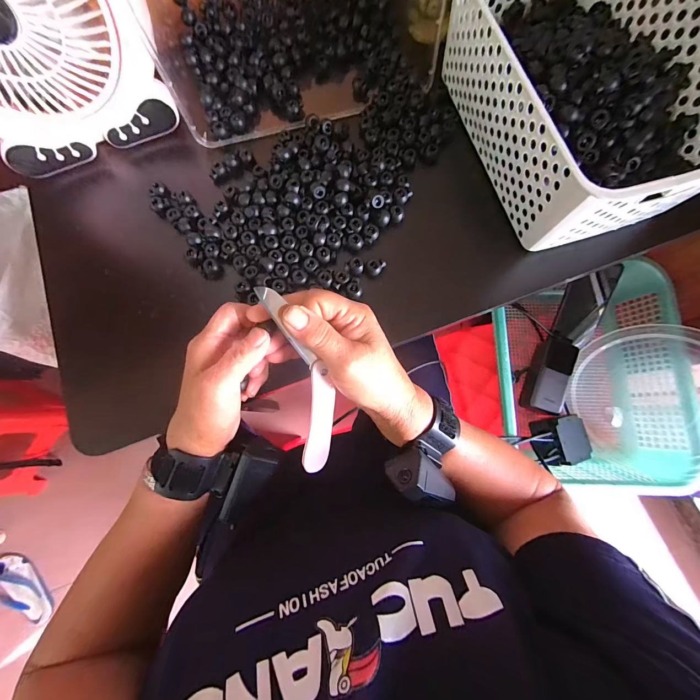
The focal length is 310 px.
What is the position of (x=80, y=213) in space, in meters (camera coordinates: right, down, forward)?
(-0.346, -0.176, 0.397)

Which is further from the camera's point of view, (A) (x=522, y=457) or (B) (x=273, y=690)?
(A) (x=522, y=457)

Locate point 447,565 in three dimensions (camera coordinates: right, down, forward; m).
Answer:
(0.063, 0.141, 0.202)

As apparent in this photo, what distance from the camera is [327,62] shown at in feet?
1.312

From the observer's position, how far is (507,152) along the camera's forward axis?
12.22 inches

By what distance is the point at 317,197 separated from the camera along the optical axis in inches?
13.75

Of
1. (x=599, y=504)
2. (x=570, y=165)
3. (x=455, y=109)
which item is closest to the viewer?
(x=570, y=165)

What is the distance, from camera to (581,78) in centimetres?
29.4

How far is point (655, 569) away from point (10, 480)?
1.954 m

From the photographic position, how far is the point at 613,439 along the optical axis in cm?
55.9

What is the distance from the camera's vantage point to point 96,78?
32.9 cm

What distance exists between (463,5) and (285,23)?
0.225 meters

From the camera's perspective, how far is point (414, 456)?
0.244 metres

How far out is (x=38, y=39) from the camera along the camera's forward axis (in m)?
0.287

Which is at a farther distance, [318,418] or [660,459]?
[660,459]

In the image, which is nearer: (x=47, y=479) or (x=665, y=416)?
(x=665, y=416)

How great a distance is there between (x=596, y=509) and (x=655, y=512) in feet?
0.546

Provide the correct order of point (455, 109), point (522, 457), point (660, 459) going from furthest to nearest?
1. point (660, 459)
2. point (455, 109)
3. point (522, 457)

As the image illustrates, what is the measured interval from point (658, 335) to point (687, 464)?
0.693 feet

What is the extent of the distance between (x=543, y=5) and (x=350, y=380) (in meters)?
0.493

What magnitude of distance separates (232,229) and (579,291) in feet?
2.014

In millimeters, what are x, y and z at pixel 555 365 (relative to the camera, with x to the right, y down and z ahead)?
(373, 29, 563)

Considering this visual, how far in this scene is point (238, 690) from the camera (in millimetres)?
163
